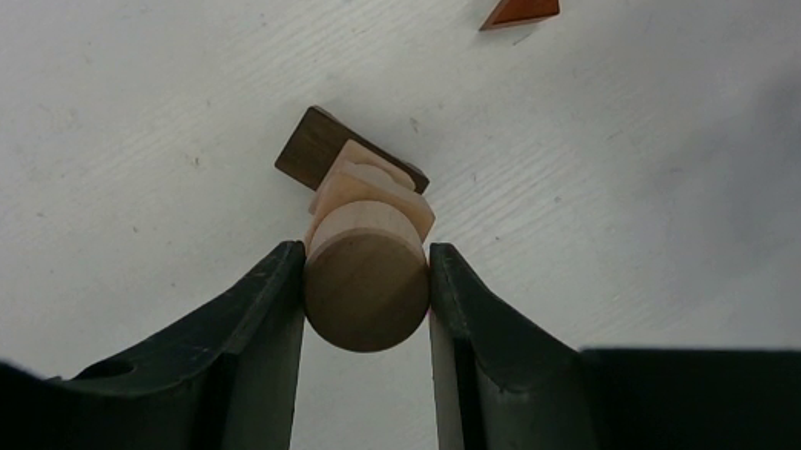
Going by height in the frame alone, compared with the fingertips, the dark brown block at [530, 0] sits higher.
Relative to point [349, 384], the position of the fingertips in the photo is higher.
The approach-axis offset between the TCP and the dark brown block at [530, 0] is 14.7 cm.
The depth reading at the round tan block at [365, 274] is 13.3 cm.
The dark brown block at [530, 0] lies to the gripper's right.
